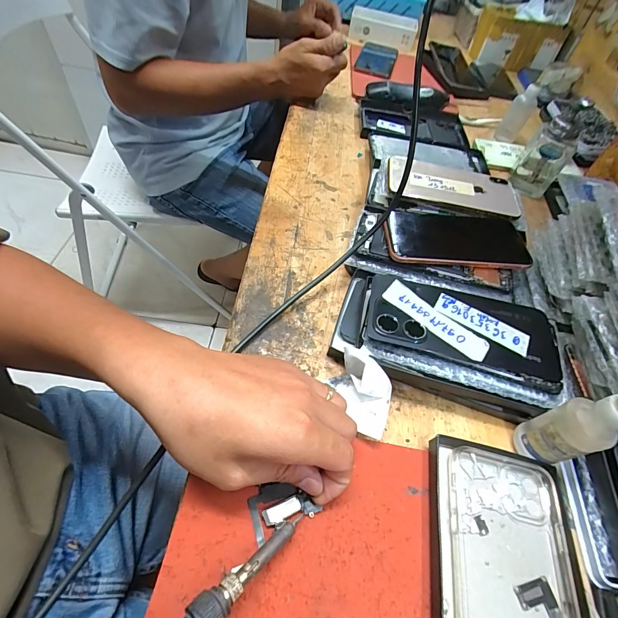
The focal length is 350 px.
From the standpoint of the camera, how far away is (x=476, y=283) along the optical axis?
1.117 ft

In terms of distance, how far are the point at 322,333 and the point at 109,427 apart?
10.70 inches

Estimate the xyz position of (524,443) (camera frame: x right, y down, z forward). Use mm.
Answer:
(169, 105, 273)

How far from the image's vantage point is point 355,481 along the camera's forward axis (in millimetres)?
251

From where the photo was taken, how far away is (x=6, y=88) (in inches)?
49.93

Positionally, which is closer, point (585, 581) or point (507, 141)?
point (585, 581)

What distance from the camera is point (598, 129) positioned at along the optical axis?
1.871 ft

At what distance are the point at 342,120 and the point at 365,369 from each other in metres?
0.445

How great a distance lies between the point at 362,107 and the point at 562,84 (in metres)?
0.412

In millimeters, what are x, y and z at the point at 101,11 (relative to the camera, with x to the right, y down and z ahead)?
(-266, -381, 446)

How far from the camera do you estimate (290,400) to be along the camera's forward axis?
209 mm

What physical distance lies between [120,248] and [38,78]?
62.4 centimetres

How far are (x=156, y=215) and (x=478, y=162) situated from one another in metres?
0.660

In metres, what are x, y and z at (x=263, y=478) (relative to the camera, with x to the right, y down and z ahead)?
(-0.028, 0.104, 0.213)

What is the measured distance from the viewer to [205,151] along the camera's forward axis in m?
0.715

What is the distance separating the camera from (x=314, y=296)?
1.152ft

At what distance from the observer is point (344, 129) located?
0.539 m

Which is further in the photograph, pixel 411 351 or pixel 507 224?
pixel 507 224

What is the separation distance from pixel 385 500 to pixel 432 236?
0.819 feet

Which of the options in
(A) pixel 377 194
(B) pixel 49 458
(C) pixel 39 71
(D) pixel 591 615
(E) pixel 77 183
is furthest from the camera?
(C) pixel 39 71

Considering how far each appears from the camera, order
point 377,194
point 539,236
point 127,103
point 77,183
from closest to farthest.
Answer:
point 539,236 → point 377,194 → point 127,103 → point 77,183

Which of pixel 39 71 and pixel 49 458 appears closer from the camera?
pixel 49 458

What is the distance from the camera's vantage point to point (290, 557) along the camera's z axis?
0.220 m
